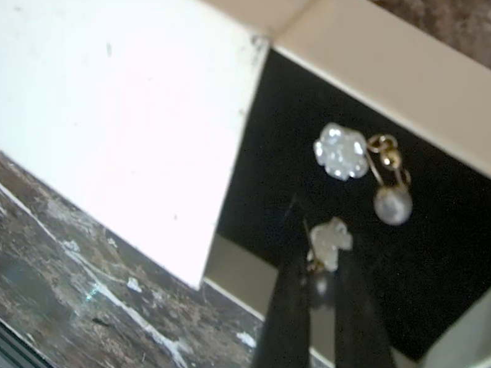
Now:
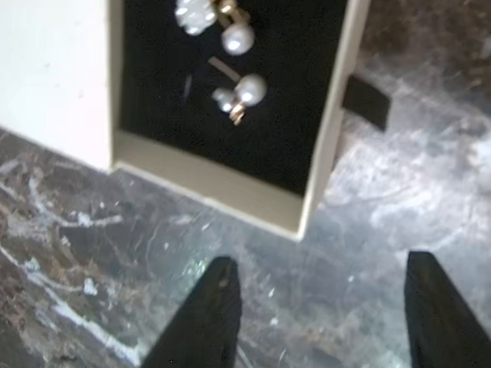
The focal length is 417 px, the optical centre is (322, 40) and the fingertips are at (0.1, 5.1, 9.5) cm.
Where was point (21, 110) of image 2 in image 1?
[97, 196]
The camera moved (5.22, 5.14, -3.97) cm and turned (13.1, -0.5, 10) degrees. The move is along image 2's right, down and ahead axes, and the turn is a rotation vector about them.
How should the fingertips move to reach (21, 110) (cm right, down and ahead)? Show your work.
Match in image 1: (97, 196)
Lens distortion: small
Corrected for the turn = (97, 196) rotated by (-13.1, 0.5, -10) degrees = (115, 360)
Shift in y = 360 - 110 = 250 px
Pixels from centre = 360 - 40 = 320 px
Depth = (focal length * move down - pixels from centre * move ahead) / shift = (417 * 5.14 - 320 * (-3.97)) / 250 = (2143.38 - (-1270.4)) / 250 = 3413.78 / 250 = 13.7 cm
Right of the camera ≈ -10.0 cm
Down from the camera ≈ 2.1 cm
From the fingertips = (right, down, depth) - fingertips = (-10.0, 2.1, 13.7) - (0.1, 5.1, 9.5) = (-10.1, -3.0, 4.2) cm
Would the fingertips close on that exact spot? no
